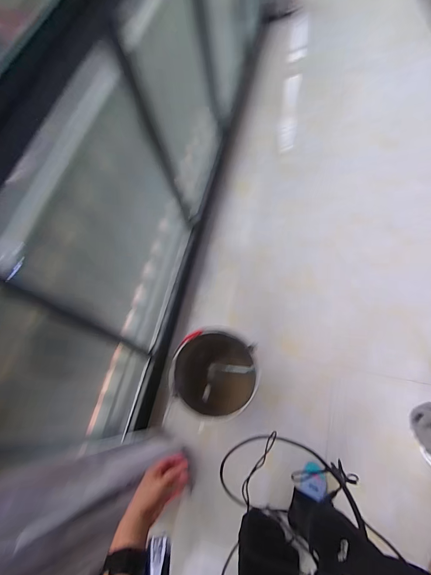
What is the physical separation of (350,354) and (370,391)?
0.171 meters

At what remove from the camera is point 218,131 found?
1650 mm

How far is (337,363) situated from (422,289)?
591mm

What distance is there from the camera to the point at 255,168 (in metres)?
2.461

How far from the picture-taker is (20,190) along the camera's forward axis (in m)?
0.684

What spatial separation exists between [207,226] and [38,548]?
1.402 m

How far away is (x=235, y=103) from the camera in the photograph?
6.230ft

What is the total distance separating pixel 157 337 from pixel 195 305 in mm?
336

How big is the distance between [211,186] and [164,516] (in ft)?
5.085

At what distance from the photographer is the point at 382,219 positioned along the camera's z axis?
170.2 cm

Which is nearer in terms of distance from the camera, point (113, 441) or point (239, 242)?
point (113, 441)

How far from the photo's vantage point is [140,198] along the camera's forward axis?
1.217m

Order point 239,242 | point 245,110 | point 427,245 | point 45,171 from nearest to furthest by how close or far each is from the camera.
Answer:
point 45,171
point 427,245
point 245,110
point 239,242

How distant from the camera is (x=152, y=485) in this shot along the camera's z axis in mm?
527

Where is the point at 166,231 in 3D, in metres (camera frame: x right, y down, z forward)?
(-0.234, -0.269, 1.393)

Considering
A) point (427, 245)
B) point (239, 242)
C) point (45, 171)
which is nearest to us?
point (45, 171)

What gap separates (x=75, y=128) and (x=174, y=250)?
2.221 feet

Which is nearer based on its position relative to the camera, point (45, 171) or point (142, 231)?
point (45, 171)

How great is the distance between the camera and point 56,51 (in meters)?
0.719

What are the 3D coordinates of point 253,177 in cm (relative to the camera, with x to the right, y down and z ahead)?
(32.7, -94.1, 247.9)

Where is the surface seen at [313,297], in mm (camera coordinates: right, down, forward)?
(489, 51, 1419)

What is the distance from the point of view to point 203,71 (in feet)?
4.514

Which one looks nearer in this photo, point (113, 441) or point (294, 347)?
point (113, 441)
